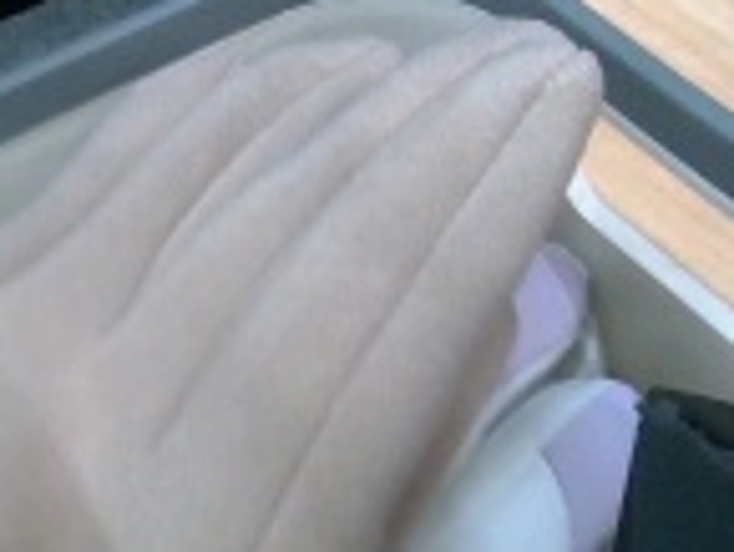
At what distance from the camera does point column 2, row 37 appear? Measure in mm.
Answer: 1283 millimeters
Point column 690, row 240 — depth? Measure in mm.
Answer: 210 millimeters
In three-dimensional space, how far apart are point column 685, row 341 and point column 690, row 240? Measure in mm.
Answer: 18 millimeters
